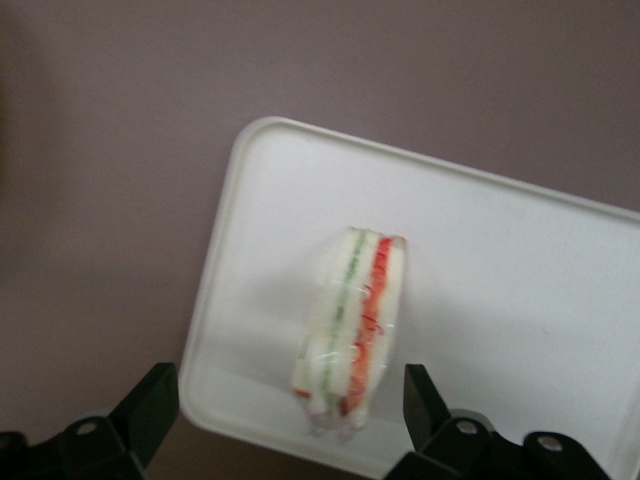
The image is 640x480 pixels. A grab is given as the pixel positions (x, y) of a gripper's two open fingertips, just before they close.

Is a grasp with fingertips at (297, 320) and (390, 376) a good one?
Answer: Yes

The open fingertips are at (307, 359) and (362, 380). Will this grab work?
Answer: No

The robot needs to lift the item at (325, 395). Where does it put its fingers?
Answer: [[301, 309], [403, 343]]

